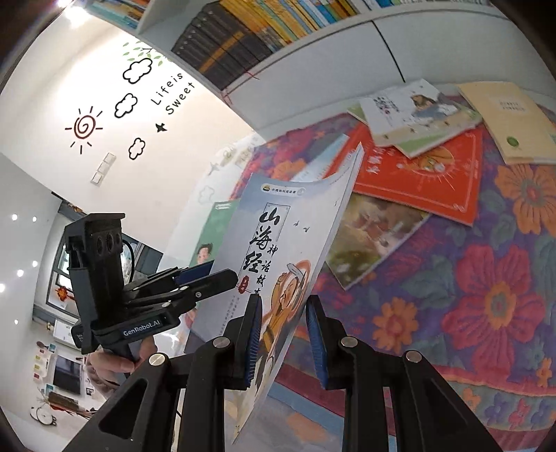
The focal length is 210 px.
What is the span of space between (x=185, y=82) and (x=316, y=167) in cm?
186.6

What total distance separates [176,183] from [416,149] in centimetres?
162.8

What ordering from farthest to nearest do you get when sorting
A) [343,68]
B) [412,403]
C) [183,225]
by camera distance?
[183,225] > [343,68] > [412,403]

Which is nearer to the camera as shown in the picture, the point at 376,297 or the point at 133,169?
the point at 376,297

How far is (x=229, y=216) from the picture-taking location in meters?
0.401

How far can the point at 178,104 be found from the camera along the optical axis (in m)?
1.354

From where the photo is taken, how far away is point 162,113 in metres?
1.278

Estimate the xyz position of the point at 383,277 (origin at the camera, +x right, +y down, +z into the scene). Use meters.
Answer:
(0.108, 0.033, 0.203)

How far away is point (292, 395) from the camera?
0.204 metres

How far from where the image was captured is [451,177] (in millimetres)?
182

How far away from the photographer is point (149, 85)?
3.676ft

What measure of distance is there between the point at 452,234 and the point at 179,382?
9.76 inches

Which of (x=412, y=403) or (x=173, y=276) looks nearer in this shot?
(x=412, y=403)

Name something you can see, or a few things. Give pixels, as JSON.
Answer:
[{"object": "floral tablecloth", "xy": [487, 285]}]

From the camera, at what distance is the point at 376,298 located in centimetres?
19.9

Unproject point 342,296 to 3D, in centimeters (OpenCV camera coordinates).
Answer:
(6.9, 5.6, 22.5)

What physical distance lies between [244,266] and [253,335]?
0.114 meters

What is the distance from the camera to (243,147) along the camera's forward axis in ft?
2.121
